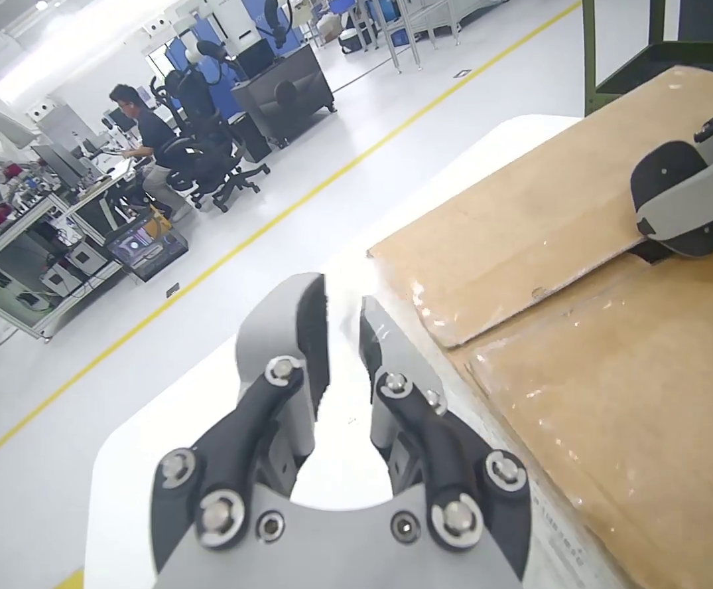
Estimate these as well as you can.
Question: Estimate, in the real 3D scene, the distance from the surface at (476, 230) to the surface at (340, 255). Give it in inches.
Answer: Estimated: 14.1 in.

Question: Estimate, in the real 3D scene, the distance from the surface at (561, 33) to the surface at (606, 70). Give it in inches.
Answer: Estimated: 37.9 in.

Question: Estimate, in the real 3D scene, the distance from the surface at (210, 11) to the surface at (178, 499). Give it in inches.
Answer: Estimated: 161.2 in.

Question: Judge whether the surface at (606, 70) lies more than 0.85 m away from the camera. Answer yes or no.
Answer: yes

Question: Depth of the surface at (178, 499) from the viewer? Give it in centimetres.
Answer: Approximately 6.1 cm.

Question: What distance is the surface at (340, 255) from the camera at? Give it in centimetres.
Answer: I'd estimate 57.2 cm.

